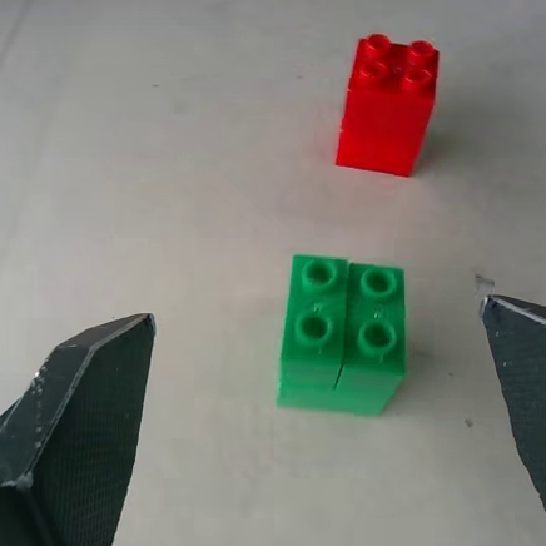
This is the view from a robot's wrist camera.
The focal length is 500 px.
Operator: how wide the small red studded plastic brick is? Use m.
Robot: 0.03
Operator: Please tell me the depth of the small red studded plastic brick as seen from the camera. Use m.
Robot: 0.17
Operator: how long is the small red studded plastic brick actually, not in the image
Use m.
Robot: 0.05
